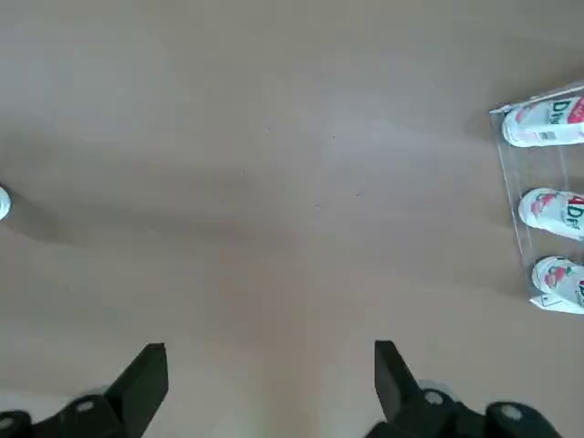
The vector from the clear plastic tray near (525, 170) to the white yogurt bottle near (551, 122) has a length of 14 cm.
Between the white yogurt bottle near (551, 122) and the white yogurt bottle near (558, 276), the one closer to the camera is the white yogurt bottle near (551, 122).
